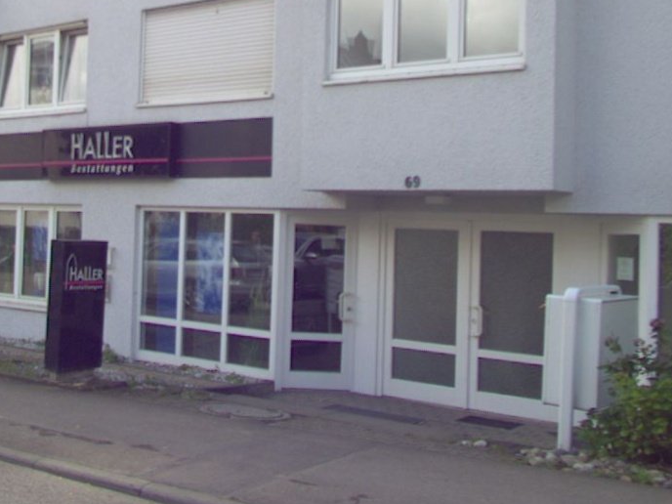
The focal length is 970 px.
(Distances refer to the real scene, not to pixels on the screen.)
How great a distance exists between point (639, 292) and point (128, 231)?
20.7 ft

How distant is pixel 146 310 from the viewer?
12.9 meters

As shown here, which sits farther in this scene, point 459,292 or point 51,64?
point 51,64

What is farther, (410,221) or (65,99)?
(65,99)

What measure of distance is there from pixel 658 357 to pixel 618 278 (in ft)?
9.98

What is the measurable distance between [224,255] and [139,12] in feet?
11.2

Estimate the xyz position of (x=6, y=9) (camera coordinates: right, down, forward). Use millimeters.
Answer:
(-5002, -3601, 14116)

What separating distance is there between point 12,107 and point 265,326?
5.51 meters

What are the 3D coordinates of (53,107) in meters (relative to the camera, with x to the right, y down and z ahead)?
(-4.10, -2.04, 13.67)

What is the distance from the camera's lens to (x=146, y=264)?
506 inches

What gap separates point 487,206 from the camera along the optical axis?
10901mm

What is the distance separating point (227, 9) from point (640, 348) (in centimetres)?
628

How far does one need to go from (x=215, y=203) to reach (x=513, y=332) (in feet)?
12.3

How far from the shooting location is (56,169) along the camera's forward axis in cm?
1347

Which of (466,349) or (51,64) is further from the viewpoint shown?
(51,64)

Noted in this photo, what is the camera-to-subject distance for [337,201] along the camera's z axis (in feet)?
36.1

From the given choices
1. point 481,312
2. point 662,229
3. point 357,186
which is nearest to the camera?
point 662,229

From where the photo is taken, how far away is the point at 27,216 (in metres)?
14.1

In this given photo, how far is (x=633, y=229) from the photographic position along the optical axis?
384 inches

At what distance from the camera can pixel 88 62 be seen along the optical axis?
1314cm

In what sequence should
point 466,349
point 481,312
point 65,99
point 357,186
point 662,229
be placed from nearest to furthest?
point 662,229, point 357,186, point 481,312, point 466,349, point 65,99

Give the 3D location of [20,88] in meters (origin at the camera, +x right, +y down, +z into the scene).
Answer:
(-4.91, -2.47, 14.55)

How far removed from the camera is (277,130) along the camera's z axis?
37.5 feet
